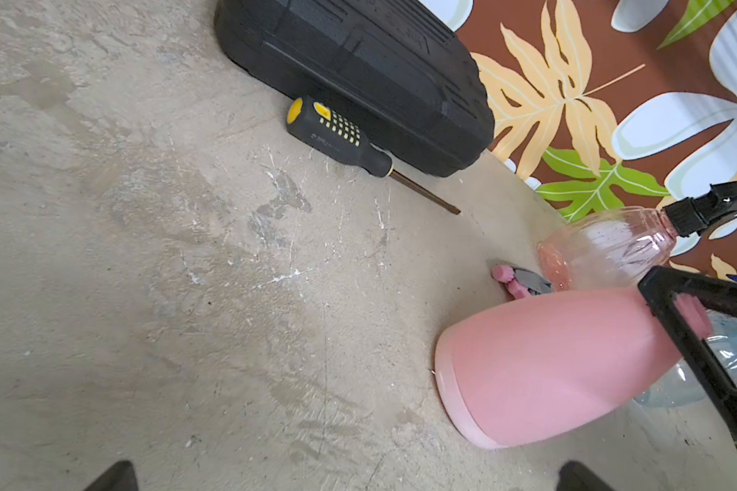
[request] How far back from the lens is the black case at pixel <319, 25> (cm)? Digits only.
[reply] 27.6
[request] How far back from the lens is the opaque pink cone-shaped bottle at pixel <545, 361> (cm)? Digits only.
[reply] 23.7
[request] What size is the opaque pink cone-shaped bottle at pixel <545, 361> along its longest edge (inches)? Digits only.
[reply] 5.0
